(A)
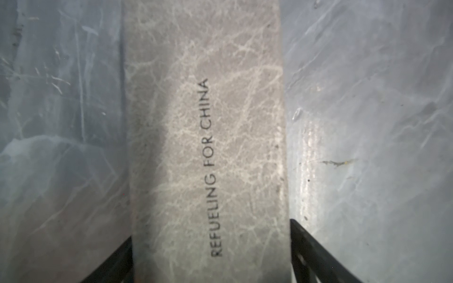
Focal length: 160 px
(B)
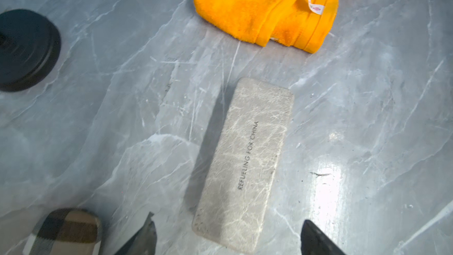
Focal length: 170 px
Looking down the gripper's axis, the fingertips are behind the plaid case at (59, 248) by 4 cm.
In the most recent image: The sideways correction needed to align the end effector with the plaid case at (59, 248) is 16 cm to the left.
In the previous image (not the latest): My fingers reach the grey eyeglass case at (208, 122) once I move 1 cm to the left, 6 cm up and 0 cm back.
